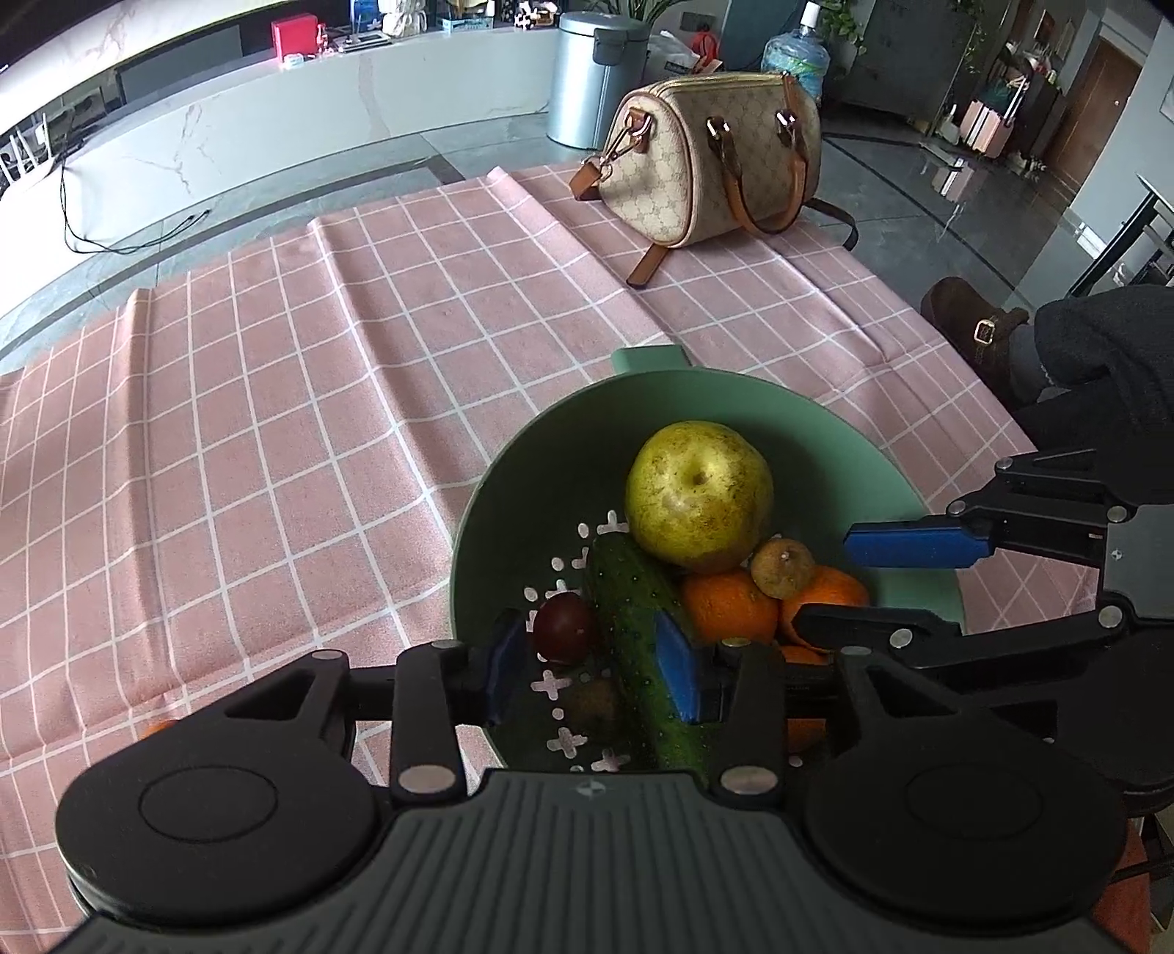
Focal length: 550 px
Would the claim that the yellow pear @ x=698, y=496 is larger than the small red fruit @ x=563, y=628 be incorrect for the real objects?
[A] no [B] yes
A
With x increasing to the right across the image, is the x-coordinate of the small red fruit @ x=563, y=628 less than that of the small brown fruit @ x=784, y=567?
[A] no [B] yes
B
